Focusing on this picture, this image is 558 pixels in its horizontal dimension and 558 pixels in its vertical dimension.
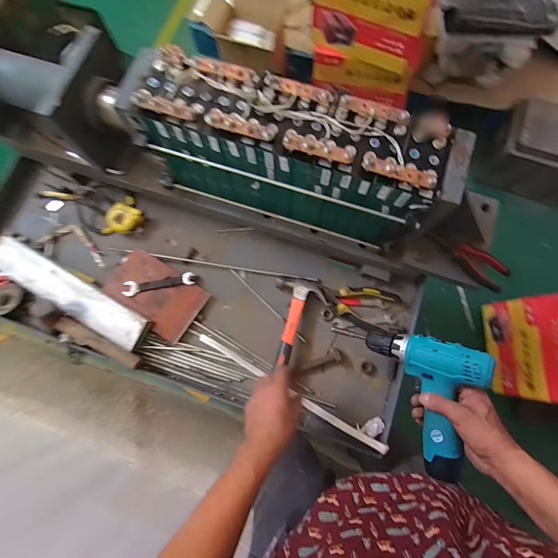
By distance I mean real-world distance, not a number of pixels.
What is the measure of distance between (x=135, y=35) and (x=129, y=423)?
1913mm

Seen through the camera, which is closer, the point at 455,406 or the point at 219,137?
the point at 455,406

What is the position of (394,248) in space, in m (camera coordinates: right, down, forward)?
(0.234, -0.061, 0.627)

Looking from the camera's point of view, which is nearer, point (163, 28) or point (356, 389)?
point (356, 389)

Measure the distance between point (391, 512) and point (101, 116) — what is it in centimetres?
78.4

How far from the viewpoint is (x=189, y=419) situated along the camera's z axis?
1.245 metres

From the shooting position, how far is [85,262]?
0.731m

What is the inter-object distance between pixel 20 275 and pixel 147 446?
75.9cm

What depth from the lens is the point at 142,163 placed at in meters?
0.707

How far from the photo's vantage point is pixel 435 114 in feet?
4.463

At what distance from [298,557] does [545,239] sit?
5.950 ft

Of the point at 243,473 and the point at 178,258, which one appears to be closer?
the point at 243,473

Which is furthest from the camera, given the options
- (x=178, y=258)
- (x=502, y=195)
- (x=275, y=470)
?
(x=502, y=195)

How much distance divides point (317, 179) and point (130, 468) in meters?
1.136

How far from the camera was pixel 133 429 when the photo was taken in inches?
46.65

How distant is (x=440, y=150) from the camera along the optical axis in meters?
0.465

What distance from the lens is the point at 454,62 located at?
52.95 inches

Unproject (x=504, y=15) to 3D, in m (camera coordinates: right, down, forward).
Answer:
(0.825, -0.962, 1.133)

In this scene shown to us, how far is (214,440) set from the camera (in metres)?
1.189

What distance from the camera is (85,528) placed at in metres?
0.857

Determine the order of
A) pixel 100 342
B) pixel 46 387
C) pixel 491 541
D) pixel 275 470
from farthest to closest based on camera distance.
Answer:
pixel 46 387, pixel 100 342, pixel 275 470, pixel 491 541

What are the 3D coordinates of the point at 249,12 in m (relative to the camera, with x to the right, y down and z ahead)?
(-0.129, -1.154, 1.342)

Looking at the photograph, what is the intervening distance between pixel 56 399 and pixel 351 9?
1708 mm
